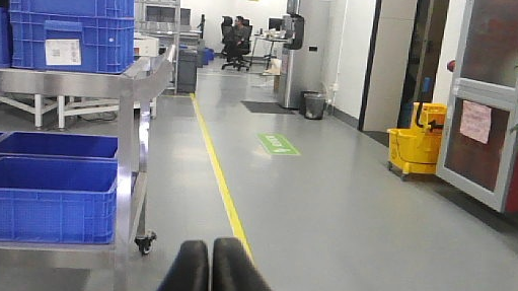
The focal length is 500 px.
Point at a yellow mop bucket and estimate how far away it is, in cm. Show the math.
Pixel: (413, 145)
Edges: (408, 175), (419, 103)
Apparent span = sqrt((419 - 408)^2 + (175 - 103)^2) = 73 px
Actual span ≈ 52.3 cm
Distance = focal length * actual span / apparent span = 500 * 52.3 / 73 = 358.2 cm
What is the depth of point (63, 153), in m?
1.936
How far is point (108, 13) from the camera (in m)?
1.411
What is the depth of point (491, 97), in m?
2.854
